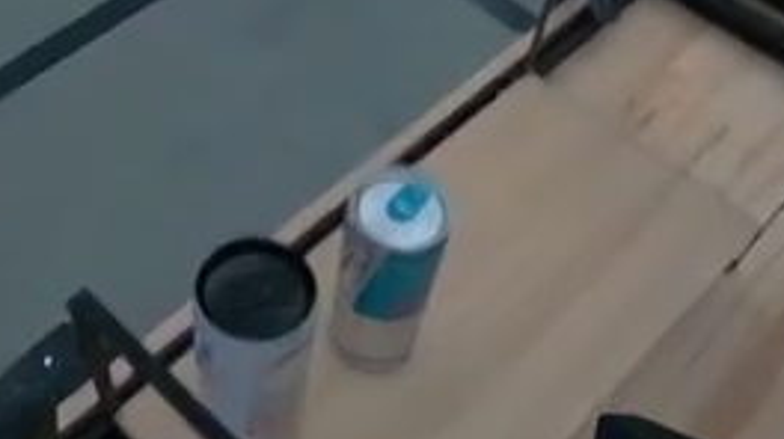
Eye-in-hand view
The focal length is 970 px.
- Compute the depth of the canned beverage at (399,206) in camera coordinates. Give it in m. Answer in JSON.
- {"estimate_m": 0.482}
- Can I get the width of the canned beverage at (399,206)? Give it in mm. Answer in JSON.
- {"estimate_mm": 49}
